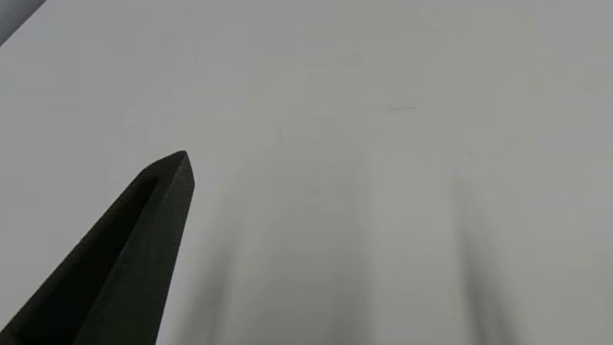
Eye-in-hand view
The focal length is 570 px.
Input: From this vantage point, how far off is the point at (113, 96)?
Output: 35.8 centimetres from the camera.
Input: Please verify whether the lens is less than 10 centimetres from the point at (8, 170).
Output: no
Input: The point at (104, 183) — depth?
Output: It's about 29.5 centimetres away.
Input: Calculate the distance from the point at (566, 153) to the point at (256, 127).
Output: Close to 16.5 centimetres.
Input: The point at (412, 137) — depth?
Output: Estimated at 30.2 centimetres.
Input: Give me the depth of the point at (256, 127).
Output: I'd say 32.1 centimetres.
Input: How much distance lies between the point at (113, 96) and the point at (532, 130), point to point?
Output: Straight line: 24.4 centimetres.
